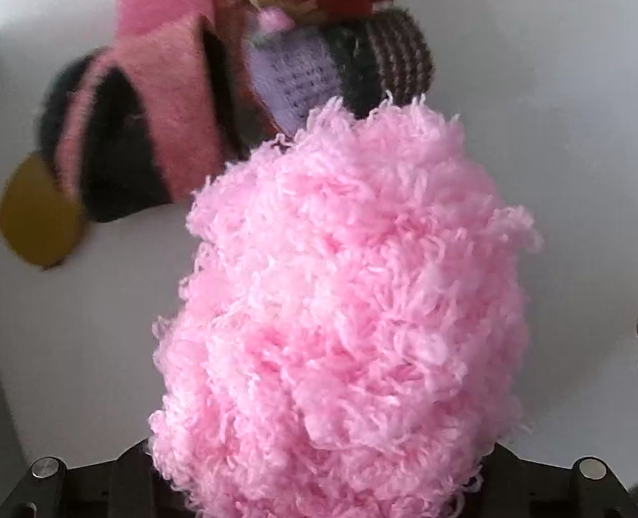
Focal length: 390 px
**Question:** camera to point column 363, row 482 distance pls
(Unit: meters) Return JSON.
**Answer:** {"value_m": 0.064}

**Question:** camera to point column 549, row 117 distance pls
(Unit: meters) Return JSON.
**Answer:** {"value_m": 0.233}

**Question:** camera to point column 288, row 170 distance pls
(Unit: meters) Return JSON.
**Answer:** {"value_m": 0.077}

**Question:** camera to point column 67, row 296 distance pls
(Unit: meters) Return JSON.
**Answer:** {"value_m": 0.200}

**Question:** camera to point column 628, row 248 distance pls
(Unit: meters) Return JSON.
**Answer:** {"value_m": 0.240}

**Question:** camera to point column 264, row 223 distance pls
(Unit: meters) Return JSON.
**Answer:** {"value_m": 0.077}

